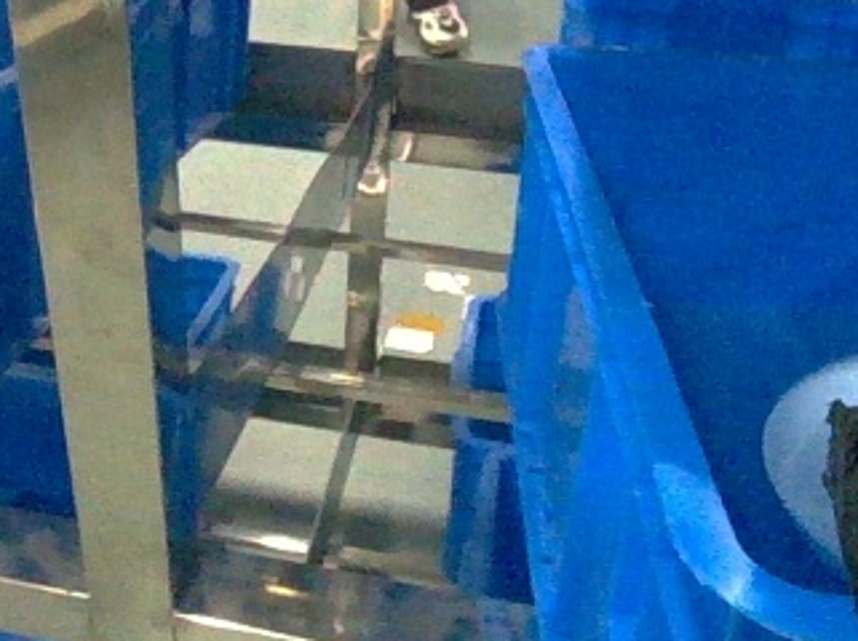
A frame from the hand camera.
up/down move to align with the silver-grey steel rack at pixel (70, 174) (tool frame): Down by 10 cm
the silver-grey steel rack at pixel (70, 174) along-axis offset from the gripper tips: 22 cm
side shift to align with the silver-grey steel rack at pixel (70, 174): Left by 8 cm
